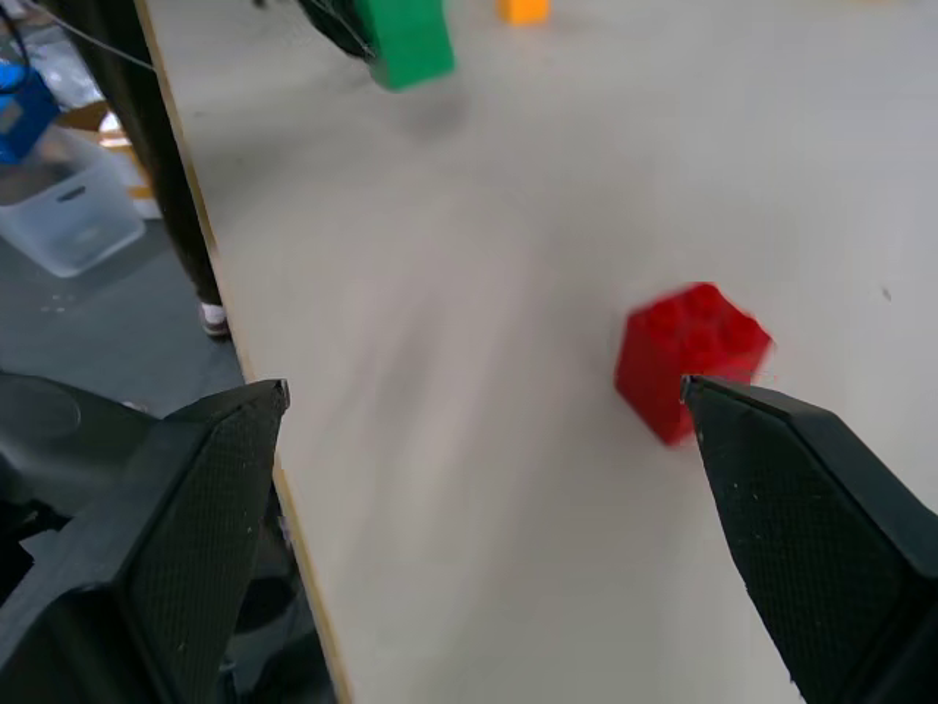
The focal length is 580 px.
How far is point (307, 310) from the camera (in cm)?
25.5
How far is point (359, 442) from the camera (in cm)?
20.8
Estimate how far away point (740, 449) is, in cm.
8.5
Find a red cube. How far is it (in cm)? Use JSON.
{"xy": [683, 358], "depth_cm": 17.6}
